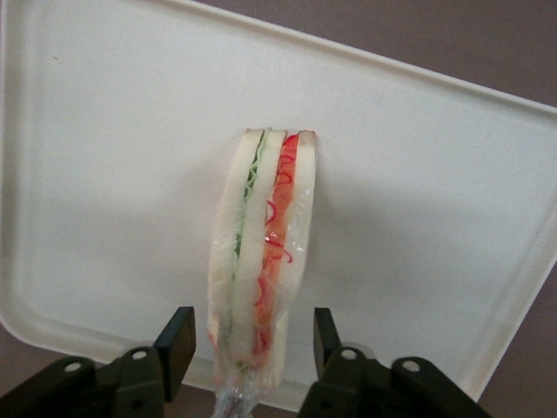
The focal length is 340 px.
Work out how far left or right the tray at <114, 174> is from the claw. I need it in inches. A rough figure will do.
It comes to 4 inches to the left.
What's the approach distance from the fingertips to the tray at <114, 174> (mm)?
About 83 millimetres along the axis.
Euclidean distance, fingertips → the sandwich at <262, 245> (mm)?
It's 38 millimetres.
